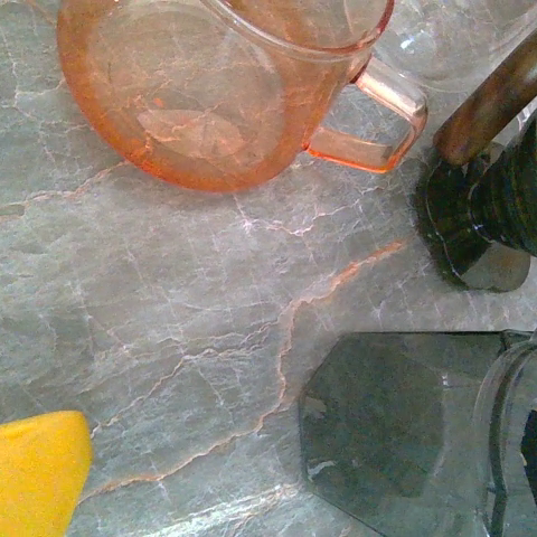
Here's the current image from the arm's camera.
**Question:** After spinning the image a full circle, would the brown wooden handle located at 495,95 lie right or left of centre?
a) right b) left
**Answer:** a

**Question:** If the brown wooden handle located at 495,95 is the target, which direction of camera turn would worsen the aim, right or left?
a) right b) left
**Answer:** b

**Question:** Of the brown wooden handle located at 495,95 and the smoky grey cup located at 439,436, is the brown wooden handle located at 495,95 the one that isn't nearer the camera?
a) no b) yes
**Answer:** b

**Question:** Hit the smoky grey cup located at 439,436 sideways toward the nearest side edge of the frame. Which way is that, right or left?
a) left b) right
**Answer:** b

